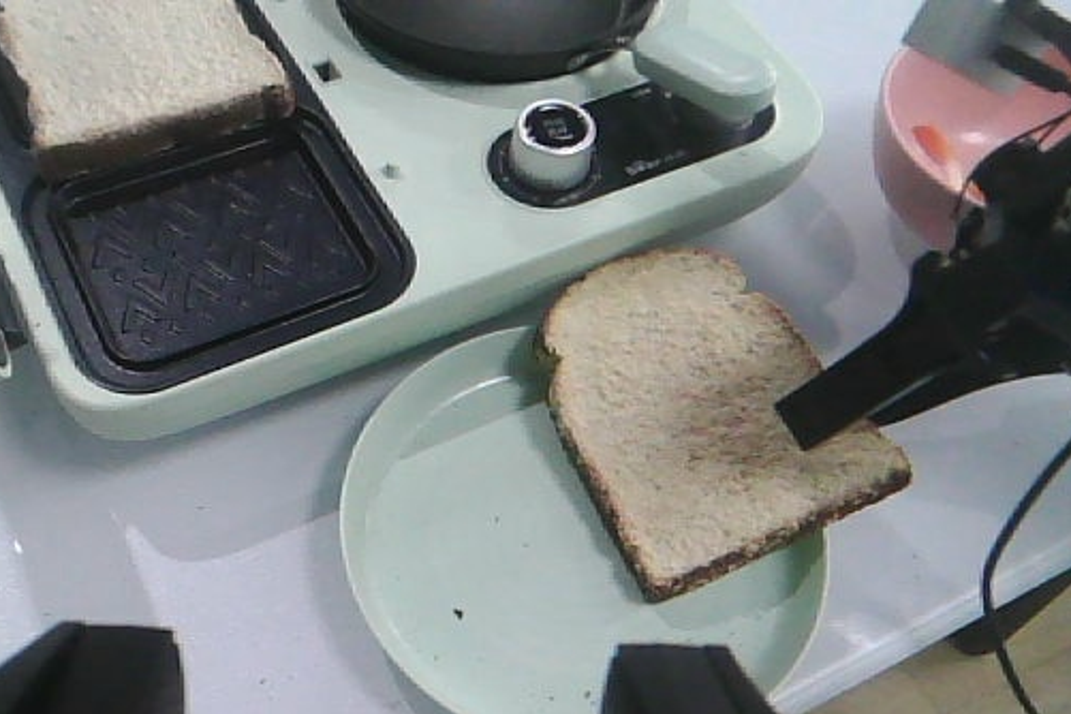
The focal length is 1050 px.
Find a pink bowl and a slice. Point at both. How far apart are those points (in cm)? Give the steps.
Pink bowl: at (939, 122), depth ~ 51.6 cm
Slice: at (672, 362), depth ~ 43.8 cm
Difference in the image plane ~ 19.3 cm
Depth difference = 51.6 - 43.8 = 7.8 cm
Distance = sqrt(difference in the image plane**2 + depth difference**2) = sqrt(19.3**2 + 7.8**2) = 20.8 cm
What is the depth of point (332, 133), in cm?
44.9
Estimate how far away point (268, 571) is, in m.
0.413
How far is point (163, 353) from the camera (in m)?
0.395
